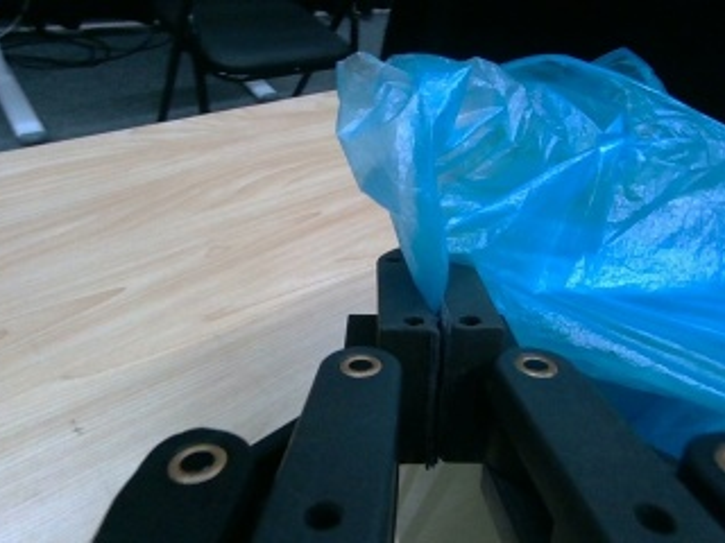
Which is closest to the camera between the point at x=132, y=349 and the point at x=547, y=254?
Comparing how far the point at x=132, y=349 and the point at x=547, y=254 are from the camera, the nearer is the point at x=547, y=254.
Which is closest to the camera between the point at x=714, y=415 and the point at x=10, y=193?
Comparing how far the point at x=714, y=415 and the point at x=10, y=193 are from the camera, the nearer is the point at x=714, y=415.
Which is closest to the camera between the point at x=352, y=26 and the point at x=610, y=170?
Comparing how far the point at x=352, y=26 and the point at x=610, y=170 are from the camera, the nearer is the point at x=610, y=170.
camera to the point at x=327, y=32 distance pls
The point at x=327, y=32 sits 47.3 inches from the camera.
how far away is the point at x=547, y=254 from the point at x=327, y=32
Going straight from the point at x=327, y=32 to the point at x=547, y=254 covers 48.9 inches.
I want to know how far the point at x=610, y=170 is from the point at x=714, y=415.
The straight-line distance between the point at x=610, y=170 and the point at x=714, y=415 is 2.5 inches.
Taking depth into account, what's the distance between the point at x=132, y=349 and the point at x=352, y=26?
The real-world distance between the point at x=132, y=349 and the point at x=352, y=26 is approximately 46.4 inches.
